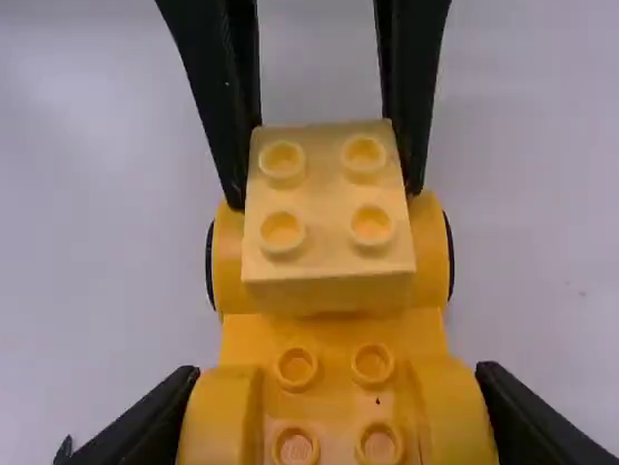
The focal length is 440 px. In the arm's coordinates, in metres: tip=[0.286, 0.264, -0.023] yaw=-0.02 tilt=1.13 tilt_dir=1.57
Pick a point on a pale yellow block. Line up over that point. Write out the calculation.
Pale yellow block: at (328, 209)
Spot straight below the gripper: (342, 390)
Error right in the picture ≈ -0.002 m
Error up in the picture ≈ 0.027 m
Picture right, in the arm's axes = (cos(yaw), sin(yaw)) = (cos(-0.02), sin(-0.02)) = (1.000, -0.020)
Picture up, in the arm's axes = (-sin(yaw), cos(yaw)) = (0.020, 1.000)
Move = error right × picture right + error up × picture up = -0.002 × (1.000, -0.020) + 0.027 × (0.020, 1.000) = (-0.001, 0.027) m
Target = tip + move = (0.286, 0.264) + (-0.001, 0.027) = (0.285, 0.291) m
Length of the move = √((-0.001)² + 0.027²) = 0.027 m
Already lined up (within 0.02 m)? 0.027 ≥ 0.02, so no
